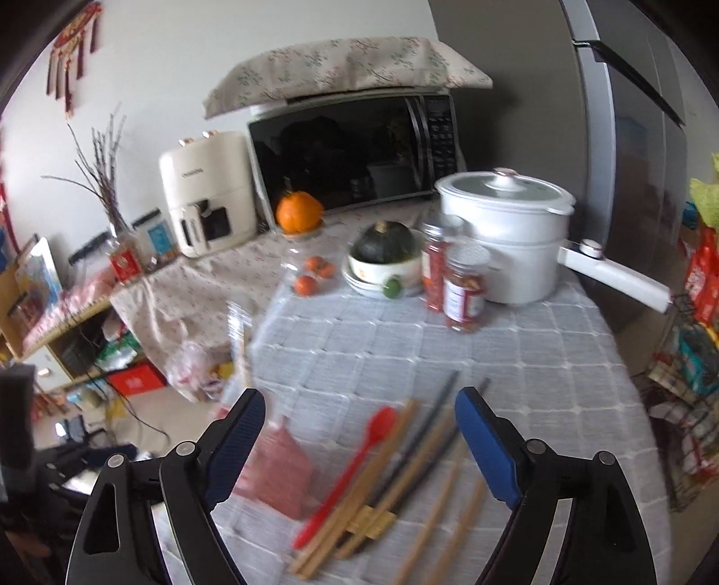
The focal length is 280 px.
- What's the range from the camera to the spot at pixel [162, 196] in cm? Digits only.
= 66.9
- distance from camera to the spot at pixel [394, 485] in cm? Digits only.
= 23.3
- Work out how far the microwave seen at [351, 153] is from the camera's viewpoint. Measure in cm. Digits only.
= 49.9
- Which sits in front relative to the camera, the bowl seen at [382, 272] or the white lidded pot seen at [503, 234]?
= white lidded pot
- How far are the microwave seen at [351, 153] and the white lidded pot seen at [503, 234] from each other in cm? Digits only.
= 35.4
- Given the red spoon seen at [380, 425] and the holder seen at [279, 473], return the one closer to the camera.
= holder
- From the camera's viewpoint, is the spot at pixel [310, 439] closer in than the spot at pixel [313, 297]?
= yes
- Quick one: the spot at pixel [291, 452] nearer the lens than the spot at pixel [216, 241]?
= yes
